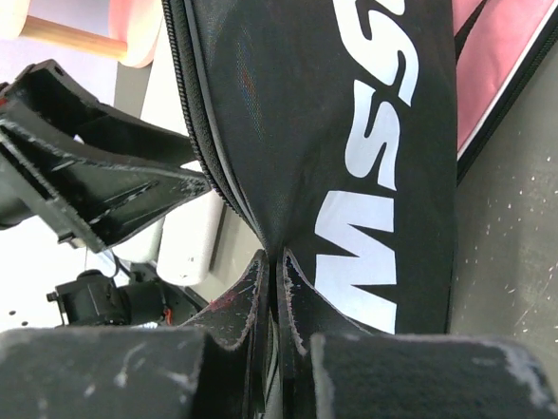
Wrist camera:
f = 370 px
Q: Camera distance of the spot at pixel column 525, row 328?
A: 25.7 centimetres
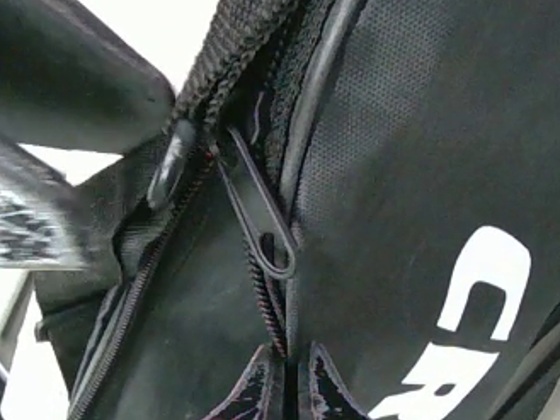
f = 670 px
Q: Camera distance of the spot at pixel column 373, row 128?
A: 12.6 centimetres
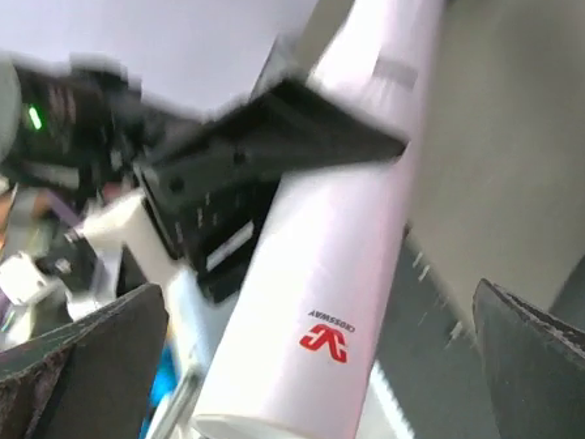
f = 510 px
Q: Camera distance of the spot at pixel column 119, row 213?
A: 26.1 centimetres
